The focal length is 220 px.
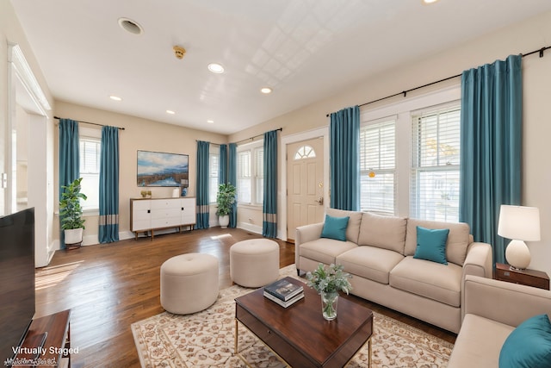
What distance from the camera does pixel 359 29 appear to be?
222 cm

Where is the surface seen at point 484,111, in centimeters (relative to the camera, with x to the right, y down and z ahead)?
(221, -76, 233)

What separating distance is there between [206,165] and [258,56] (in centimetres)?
405

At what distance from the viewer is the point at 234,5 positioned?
1.92 m

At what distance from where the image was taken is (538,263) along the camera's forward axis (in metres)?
2.09

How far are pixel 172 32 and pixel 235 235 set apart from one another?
4155 millimetres

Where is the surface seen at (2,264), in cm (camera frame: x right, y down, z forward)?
(-127, 37, 102)

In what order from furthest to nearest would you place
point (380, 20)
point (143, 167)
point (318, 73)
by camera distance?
point (143, 167)
point (318, 73)
point (380, 20)

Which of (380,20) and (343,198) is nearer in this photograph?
(380,20)

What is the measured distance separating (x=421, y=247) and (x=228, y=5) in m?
2.99

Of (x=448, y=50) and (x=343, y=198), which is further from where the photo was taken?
(x=343, y=198)

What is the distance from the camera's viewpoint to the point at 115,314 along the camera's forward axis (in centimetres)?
215

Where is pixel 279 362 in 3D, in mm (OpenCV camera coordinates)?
(28, 1293, 1597)

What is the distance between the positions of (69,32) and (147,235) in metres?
4.16

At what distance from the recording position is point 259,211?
569cm

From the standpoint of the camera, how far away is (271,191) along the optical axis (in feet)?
16.7

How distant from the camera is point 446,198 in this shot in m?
2.72

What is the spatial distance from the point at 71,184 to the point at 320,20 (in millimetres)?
5043

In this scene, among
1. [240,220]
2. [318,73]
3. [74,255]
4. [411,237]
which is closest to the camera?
[411,237]

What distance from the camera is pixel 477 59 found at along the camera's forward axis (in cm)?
241

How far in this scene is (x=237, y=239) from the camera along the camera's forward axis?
16.4 ft

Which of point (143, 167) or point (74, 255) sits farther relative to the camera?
point (143, 167)

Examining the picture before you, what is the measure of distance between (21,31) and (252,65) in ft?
7.72
